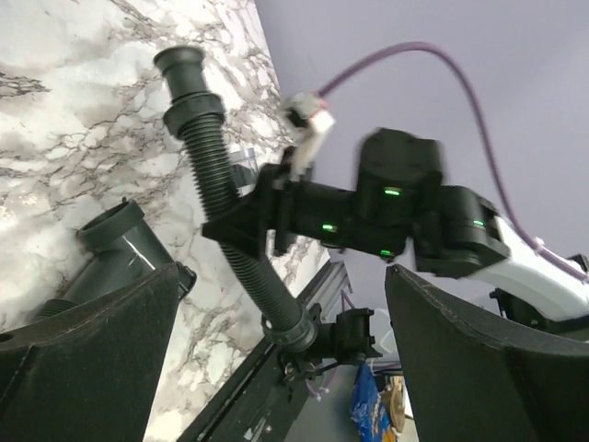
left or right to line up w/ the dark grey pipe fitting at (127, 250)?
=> Left.
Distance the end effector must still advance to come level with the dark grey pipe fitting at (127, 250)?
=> 10.7 centimetres.
